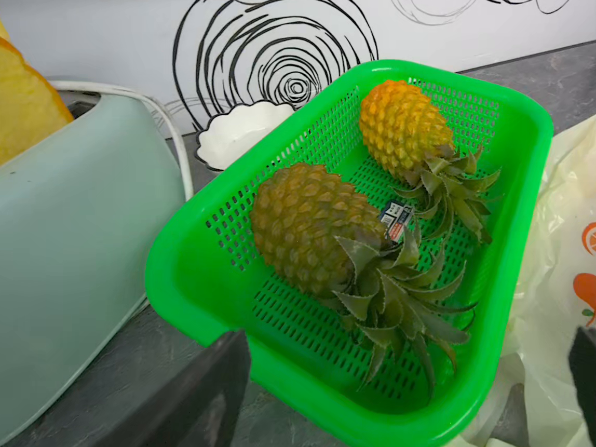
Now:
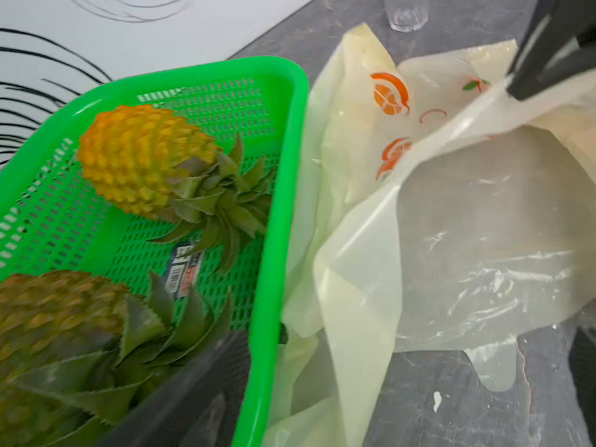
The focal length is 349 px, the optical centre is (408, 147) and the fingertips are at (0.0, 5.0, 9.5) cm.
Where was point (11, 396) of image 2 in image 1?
[315, 246]
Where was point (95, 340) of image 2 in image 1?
[370, 240]
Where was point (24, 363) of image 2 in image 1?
[327, 229]
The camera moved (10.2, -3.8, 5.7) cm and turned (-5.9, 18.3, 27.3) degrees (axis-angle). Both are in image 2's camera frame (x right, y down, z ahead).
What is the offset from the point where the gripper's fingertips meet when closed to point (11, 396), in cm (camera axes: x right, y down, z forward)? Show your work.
Match in image 1: (315, 246)
Lens distortion: small
Without the rotation = (315, 246) rotated by (5.9, -18.3, -27.3) degrees = (246, 280)
Parallax in x = 246 − 11 = 235 px
Pixels from centre = 246 − 408 = -162 px
Depth = (focal length × move right − pixels from centre × move ahead) ÷ parallax = (349 × 10.2 − (-162) × 5.7) ÷ 235 = (3559.8 − (-923.4)) ÷ 235 = 4483.2 ÷ 235 = 19.1 cm
Right of the camera ≈ -21.8 cm
Down from the camera ≈ 12.8 cm
From the fingertips = (right, down, depth) − fingertips = (-21.8, 12.8, 19.1) − (0.0, 5.0, 9.5) = (-21.8, 7.8, 9.6) cm
Would the fingertips close on that exact spot? no
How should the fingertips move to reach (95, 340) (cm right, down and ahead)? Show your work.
Match in image 1: (370, 240)
Lens distortion: small
Without the rotation = (370, 240) rotated by (5.9, -18.3, -27.3) degrees = (299, 243)
Parallax in x = 299 − 95 = 204 px
Pixels from centre = 299 − 408 = -109 px
Depth = (focal length × move right − pixels from centre × move ahead) ÷ parallax = (349 × 10.2 − (-109) × 5.7) ÷ 204 = (3559.8 − (-621.3)) ÷ 204 = 4181.1 ÷ 204 = 20.5 cm
Right of the camera ≈ -18.4 cm
Down from the camera ≈ 10.6 cm
From the fingertips = (right, down, depth) − fingertips = (-18.4, 10.6, 20.5) − (0.0, 5.0, 9.5) = (-18.4, 5.6, 11.0) cm
Would the fingertips close on that exact spot? no
